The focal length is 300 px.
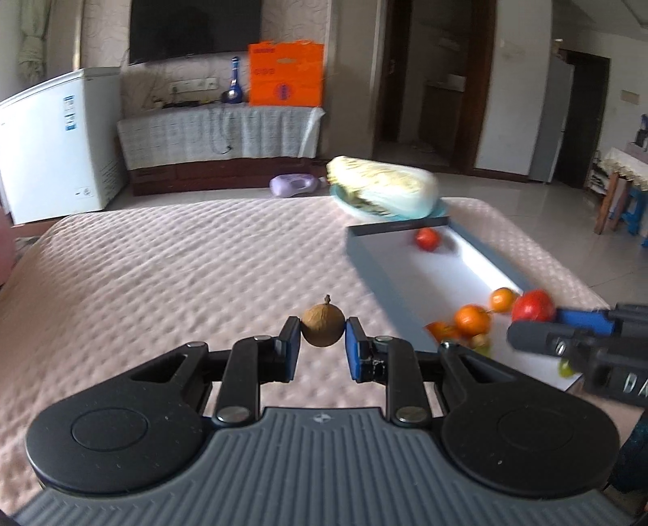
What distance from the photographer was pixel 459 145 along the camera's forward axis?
251.9cm

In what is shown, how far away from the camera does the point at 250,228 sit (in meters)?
0.454

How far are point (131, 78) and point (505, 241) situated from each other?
233.1 cm

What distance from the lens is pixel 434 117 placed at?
118.52 inches

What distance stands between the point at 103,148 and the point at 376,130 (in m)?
1.912

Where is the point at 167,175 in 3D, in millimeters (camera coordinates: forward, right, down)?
(1645, -958, -479)

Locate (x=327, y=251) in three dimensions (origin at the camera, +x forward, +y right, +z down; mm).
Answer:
(414, 6, -3)

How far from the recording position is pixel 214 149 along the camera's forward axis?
161.0 centimetres

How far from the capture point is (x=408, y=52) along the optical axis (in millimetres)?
2789

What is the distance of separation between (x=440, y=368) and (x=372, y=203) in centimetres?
46.4

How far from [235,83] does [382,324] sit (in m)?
1.887

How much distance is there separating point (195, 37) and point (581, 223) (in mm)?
3426

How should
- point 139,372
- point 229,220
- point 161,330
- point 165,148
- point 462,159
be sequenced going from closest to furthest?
point 139,372 → point 161,330 → point 229,220 → point 165,148 → point 462,159

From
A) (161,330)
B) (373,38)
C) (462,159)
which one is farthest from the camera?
(462,159)

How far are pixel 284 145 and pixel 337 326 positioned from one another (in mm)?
1695

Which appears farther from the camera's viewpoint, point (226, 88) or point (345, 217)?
point (226, 88)

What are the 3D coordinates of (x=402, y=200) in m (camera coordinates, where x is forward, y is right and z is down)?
(0.475, 0.129, -0.087)

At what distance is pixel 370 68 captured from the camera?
1.847 meters

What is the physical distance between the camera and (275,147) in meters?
1.687

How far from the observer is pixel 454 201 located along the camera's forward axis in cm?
60.5

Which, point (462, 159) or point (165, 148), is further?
point (462, 159)

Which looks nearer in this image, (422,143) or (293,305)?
(293,305)

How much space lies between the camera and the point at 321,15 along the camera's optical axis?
5.246 ft
